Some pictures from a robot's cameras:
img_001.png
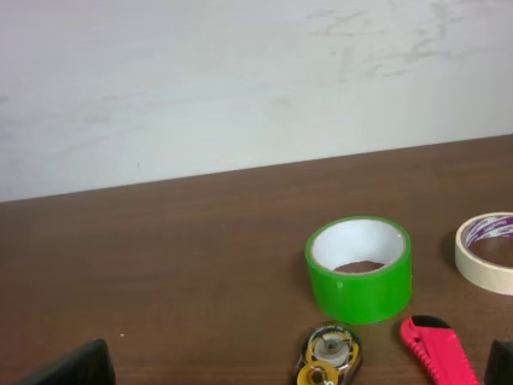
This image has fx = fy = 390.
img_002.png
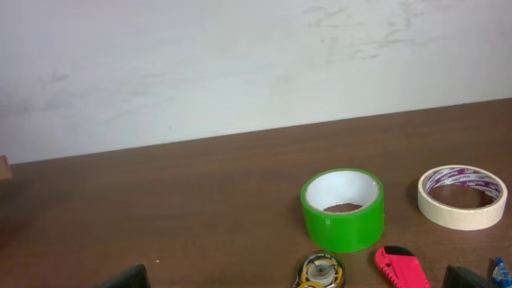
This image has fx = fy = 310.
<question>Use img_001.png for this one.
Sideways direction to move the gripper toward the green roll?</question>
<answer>right</answer>
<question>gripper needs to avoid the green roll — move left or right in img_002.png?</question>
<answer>left</answer>
